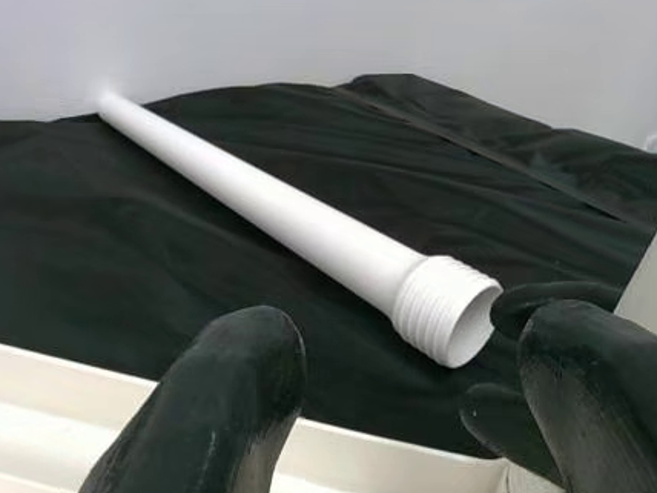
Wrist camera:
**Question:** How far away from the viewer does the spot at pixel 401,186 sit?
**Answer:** Roughly 20.4 inches.

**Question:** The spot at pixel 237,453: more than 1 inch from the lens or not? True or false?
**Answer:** True

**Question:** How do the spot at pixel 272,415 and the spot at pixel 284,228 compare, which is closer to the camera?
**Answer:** It's the spot at pixel 272,415.

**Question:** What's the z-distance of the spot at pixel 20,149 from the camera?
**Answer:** 20.0 inches, roughly.

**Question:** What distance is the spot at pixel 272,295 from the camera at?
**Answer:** Estimated at 14.7 inches.

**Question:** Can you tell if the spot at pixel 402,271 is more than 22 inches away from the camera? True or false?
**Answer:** False

